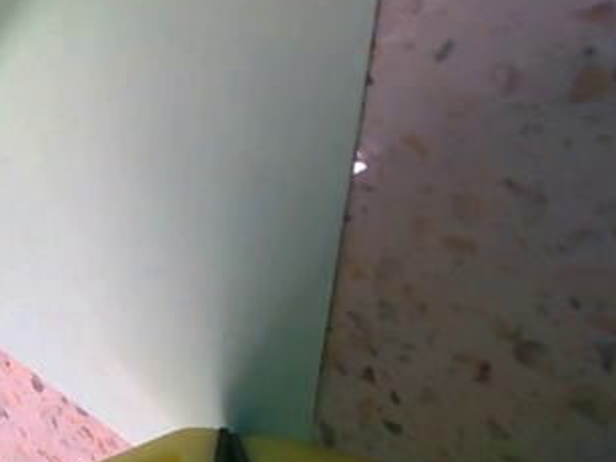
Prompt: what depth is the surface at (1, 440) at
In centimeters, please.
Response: ~13.8 cm

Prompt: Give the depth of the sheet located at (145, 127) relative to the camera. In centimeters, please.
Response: ~7.7 cm

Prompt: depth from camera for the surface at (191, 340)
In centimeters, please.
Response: ~9.0 cm

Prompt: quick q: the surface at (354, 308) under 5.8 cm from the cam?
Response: no

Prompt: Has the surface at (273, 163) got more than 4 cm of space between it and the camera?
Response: yes

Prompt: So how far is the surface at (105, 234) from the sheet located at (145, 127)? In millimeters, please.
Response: ~18 mm

